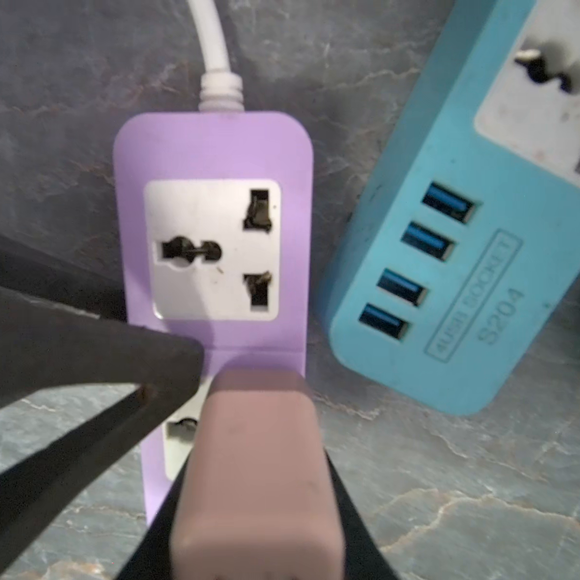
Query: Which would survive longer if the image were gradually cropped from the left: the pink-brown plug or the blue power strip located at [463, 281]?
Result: The blue power strip
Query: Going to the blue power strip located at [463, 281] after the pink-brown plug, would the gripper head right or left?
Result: Right
